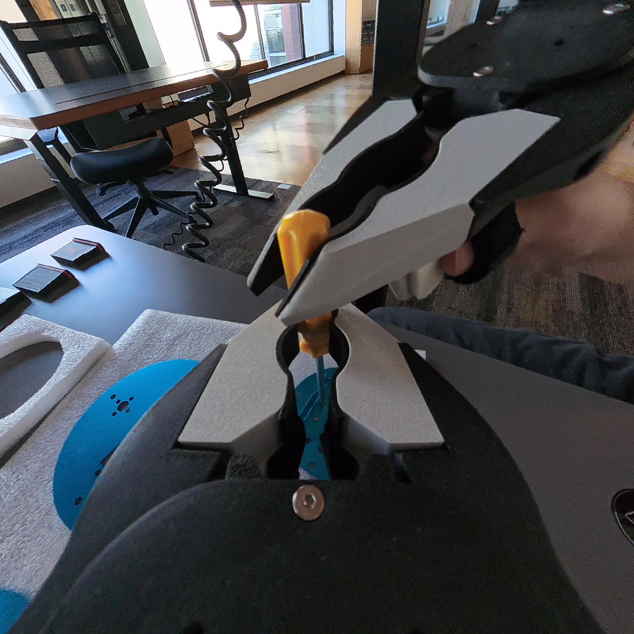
What is the depth value of the surface at <337, 215> in cm? Digits only. -> 10.8
Quick one: depth of the surface at <445, 334> in cm? Digits only. -> 41.0
I need to know which of the surface at <451, 189> and the surface at <581, 465> is farther from the camera. -> surface at <581, 465>
Of the surface at <613, 486> and the surface at <608, 107>, is the latter farther from the camera? -> No.
How far is the surface at <110, 177> to the surface at <608, 107> in cm? Digits only. -> 193.1
how far is the surface at <445, 334> from the surface at <451, 189> in real life
[cm] Digits only. -> 37.3
Estimate depth: the surface at <110, 177>. [cm] Digits only. -> 142.9
